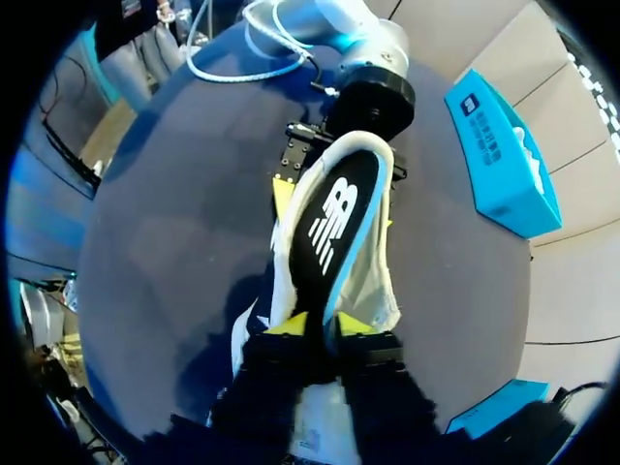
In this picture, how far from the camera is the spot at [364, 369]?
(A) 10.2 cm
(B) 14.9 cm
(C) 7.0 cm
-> (C) 7.0 cm
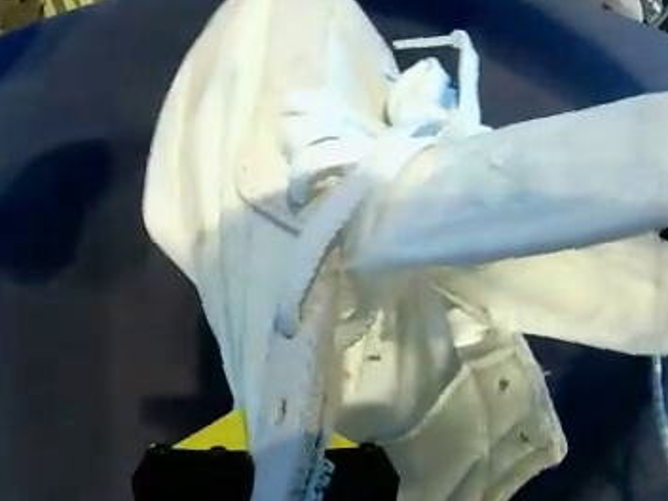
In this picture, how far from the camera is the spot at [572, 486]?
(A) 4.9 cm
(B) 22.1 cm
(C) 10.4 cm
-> (B) 22.1 cm
